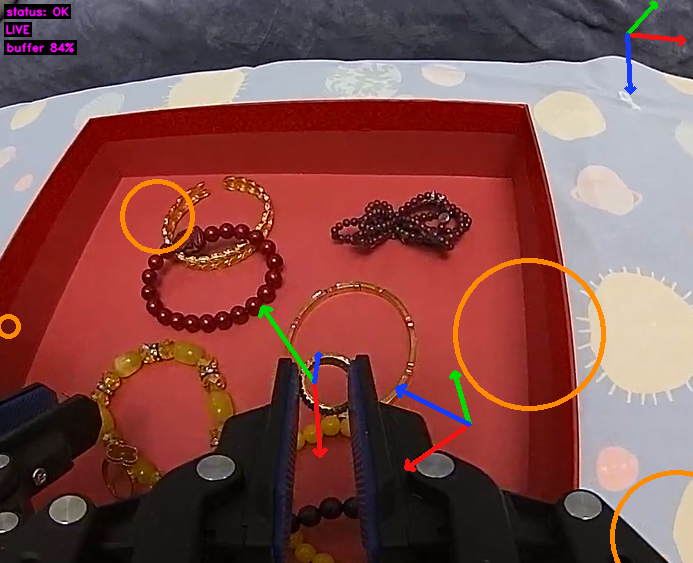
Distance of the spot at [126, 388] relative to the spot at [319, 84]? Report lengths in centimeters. About 23.1 cm
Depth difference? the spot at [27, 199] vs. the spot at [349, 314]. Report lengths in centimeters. About 7.9 cm
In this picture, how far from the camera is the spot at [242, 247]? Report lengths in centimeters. About 22.6 cm
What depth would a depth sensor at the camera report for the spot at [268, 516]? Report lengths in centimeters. About 7.2 cm
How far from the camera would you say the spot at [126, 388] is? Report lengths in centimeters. About 19.8 cm
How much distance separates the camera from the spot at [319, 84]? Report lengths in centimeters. About 31.1 cm
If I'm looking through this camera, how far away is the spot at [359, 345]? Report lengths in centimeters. About 20.0 cm
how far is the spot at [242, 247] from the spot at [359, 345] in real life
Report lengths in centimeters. About 7.4 cm
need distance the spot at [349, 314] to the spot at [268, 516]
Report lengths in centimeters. About 13.9 cm
